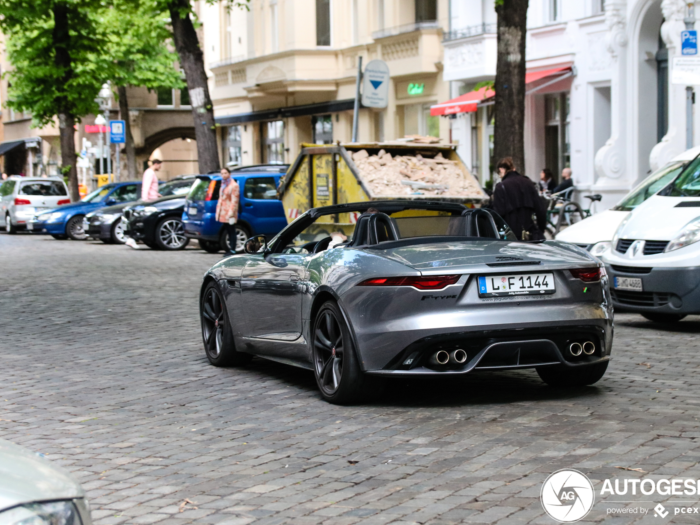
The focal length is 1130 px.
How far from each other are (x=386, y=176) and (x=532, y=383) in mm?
9648

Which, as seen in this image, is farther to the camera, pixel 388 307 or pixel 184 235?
pixel 184 235

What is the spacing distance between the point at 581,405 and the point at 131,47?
4760cm

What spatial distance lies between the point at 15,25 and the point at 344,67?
455 inches

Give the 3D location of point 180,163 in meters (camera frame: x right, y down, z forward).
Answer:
(-9.80, -5.69, 65.33)

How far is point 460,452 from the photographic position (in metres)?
5.77

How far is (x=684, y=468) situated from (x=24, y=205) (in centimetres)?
3220

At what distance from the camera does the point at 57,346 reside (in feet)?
34.5

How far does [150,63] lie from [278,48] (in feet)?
45.8

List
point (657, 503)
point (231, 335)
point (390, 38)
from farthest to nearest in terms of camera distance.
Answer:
point (390, 38) → point (231, 335) → point (657, 503)

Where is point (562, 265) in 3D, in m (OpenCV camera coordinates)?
(1.29, 0.02, 6.91)

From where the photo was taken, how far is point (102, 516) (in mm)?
4781

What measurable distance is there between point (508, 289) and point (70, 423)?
2777 mm

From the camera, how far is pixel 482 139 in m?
32.6

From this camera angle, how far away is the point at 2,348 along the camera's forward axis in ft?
34.3

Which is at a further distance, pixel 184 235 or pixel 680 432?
pixel 184 235

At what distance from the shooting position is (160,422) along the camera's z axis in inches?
270

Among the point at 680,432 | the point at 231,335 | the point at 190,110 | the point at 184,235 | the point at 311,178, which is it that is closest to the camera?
the point at 680,432

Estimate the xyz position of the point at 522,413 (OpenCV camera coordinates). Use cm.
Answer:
(102, 90, 675)

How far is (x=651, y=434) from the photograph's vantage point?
6093 millimetres

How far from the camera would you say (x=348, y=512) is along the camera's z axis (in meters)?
4.72

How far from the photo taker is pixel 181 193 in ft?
89.0

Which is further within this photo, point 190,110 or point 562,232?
point 190,110
